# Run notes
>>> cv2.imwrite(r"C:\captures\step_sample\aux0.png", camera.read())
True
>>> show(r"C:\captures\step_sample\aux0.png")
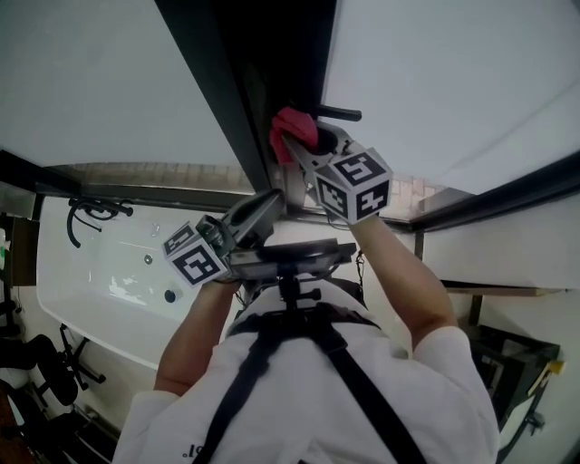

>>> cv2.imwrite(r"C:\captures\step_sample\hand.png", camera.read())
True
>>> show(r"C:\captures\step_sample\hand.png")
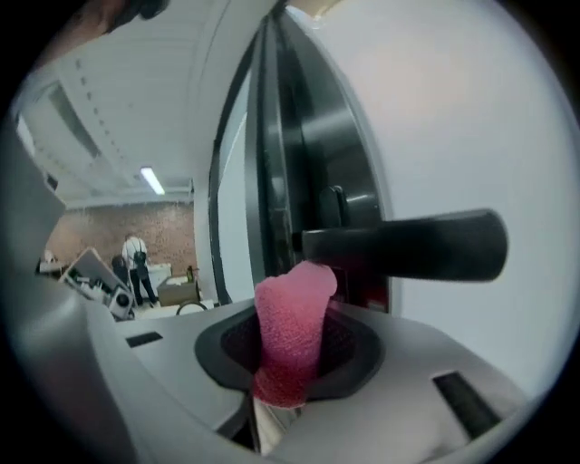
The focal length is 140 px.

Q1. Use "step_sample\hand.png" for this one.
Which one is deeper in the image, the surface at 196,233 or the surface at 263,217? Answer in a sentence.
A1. The surface at 196,233 sits farther back.

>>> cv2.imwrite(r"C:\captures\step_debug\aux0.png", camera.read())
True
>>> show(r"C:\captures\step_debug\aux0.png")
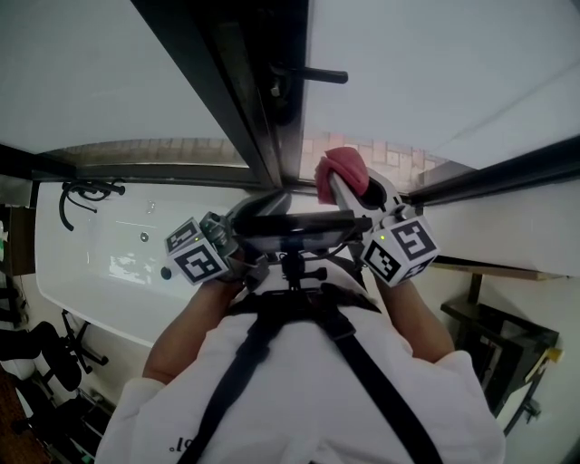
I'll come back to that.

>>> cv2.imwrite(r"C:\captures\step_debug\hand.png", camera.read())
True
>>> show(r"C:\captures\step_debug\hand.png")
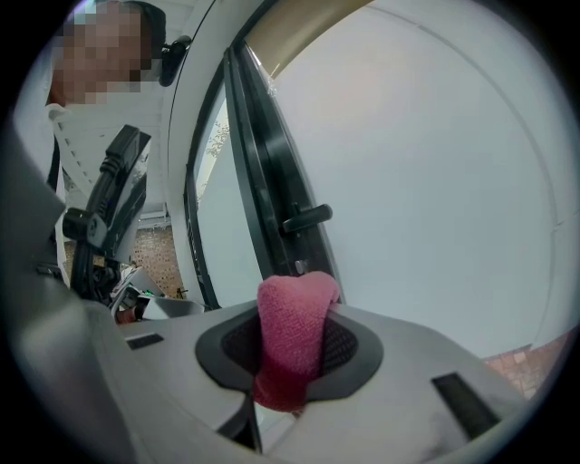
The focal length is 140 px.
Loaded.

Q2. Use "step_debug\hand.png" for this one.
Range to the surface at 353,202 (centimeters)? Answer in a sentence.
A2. I'd say 23.7 cm.

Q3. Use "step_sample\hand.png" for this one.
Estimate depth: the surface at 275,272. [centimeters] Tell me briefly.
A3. Depth: 17.5 cm.

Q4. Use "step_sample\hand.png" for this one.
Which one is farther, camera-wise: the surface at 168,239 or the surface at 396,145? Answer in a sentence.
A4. That's the surface at 168,239.

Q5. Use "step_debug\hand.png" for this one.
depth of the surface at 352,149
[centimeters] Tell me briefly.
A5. Close to 22.4 cm.

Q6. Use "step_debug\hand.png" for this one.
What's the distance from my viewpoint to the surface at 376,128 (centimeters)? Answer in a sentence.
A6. It's roughly 18.8 cm from the lens.

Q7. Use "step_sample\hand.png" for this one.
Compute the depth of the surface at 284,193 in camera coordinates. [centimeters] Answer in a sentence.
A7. That's 15.7 cm.

